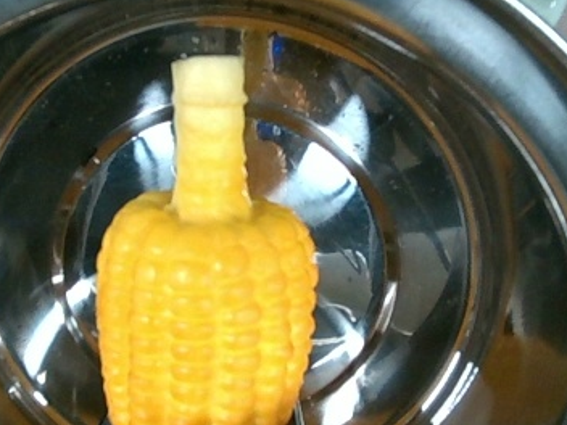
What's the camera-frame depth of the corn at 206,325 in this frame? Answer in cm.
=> Close to 12 cm.
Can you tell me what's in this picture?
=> A yellow ear of corn, possibly a toy, with a pale stalk sits in a shiny, round metal container.
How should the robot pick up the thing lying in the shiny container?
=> Grip it gently around its narrow stalk and lift it straight up, clear of the container's rim.
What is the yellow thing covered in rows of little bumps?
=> It looks like an ear of corn, possibly a toy one.
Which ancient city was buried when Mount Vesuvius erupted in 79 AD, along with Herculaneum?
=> Pompeii
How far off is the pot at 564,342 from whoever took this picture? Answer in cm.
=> About 18 cm.
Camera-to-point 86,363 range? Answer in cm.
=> I'd say 25 cm.
